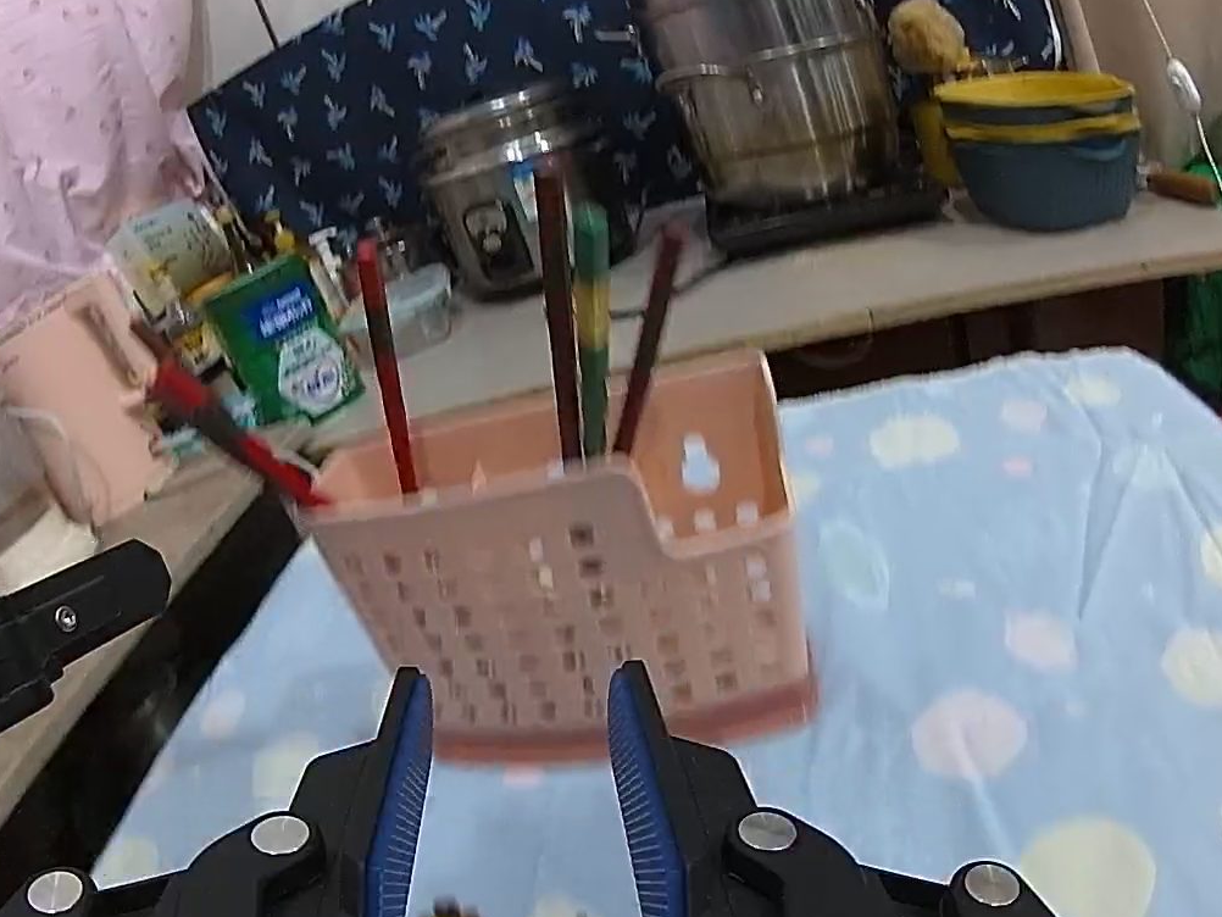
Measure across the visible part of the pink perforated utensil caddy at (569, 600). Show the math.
True span ≈ 15.3 cm
Edge pixels: (528, 396), (600, 747)
Span in pixels = √((600 − 528)² + (747 − 396)²) = 358 px
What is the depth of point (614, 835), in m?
0.28
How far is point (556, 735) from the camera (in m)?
0.32
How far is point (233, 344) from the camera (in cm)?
78.1
